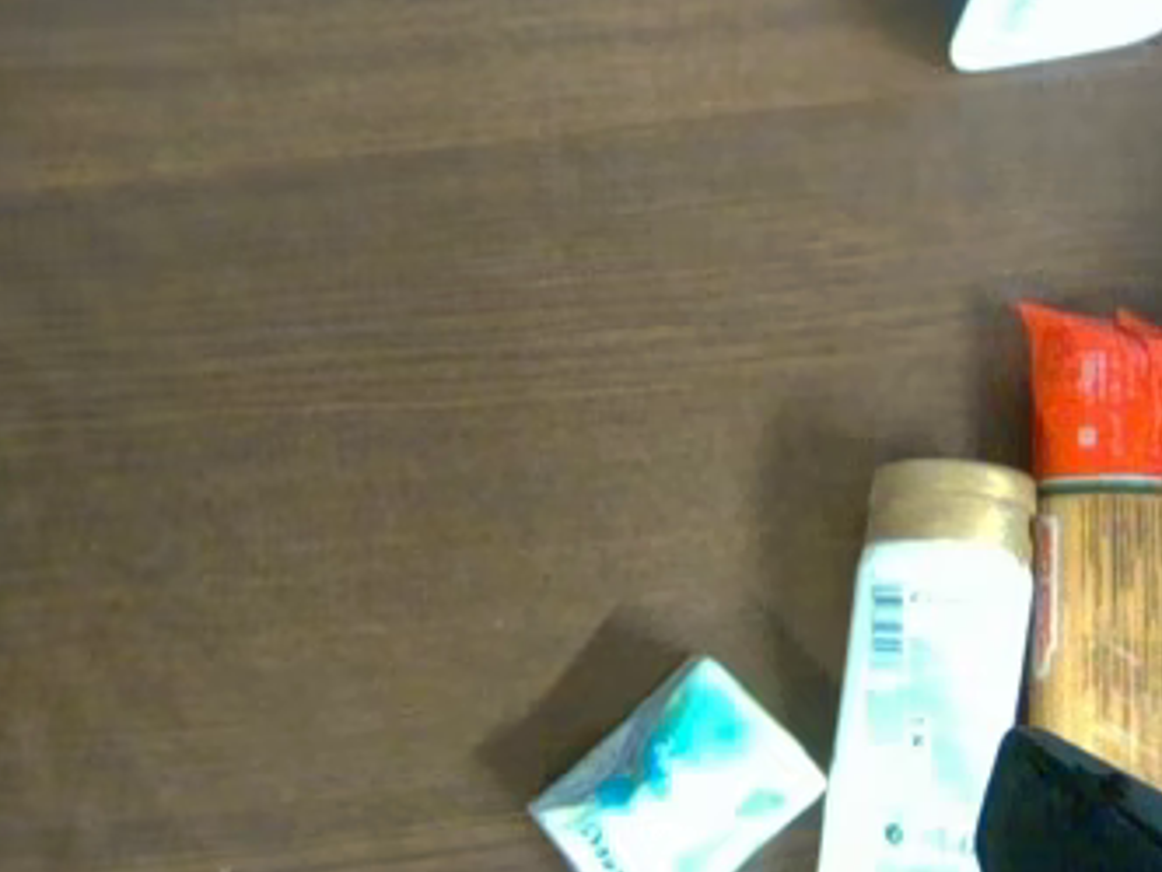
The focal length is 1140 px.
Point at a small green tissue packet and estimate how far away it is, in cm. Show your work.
Position in the image: (694, 779)
Edges: (613, 732), (736, 871)
Apparent size = sqrt((736 - 613)^2 + (871 - 732)^2) = 186 px
Physical size: about 5.3 cm
Distance from the camera = focal length * physical size / apparent size = 1140 * 5.3 / 186 = 32.5 cm
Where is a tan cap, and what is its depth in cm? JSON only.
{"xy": [936, 499], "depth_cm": 34.8}
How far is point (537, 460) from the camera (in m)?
0.403
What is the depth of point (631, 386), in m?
0.408
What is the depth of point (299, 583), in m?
0.395
